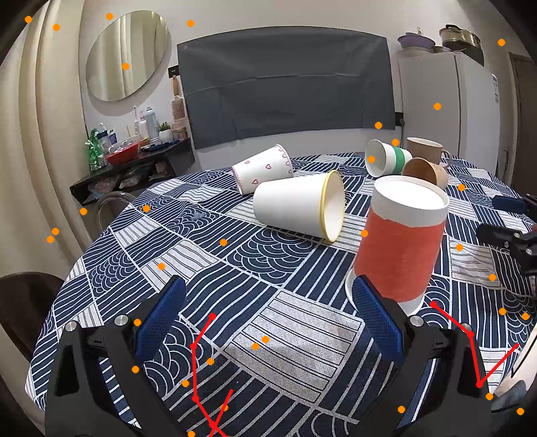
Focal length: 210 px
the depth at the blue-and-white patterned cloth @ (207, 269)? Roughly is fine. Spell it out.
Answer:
twenty centimetres
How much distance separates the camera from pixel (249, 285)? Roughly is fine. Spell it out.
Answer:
eighteen centimetres
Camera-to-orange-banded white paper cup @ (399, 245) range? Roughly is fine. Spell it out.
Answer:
ten centimetres
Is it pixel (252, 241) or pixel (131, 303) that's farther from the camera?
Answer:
pixel (252, 241)
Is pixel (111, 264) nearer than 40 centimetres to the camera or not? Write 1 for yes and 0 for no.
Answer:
1
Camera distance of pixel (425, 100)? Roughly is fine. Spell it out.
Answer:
seventy-one centimetres
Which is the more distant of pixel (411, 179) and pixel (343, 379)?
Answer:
pixel (411, 179)
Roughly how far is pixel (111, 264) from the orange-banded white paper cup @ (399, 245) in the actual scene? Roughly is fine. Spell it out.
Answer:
thirty-two centimetres
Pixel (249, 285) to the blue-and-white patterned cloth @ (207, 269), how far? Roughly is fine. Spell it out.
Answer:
five centimetres
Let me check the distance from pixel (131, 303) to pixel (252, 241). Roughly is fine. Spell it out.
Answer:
fifteen centimetres
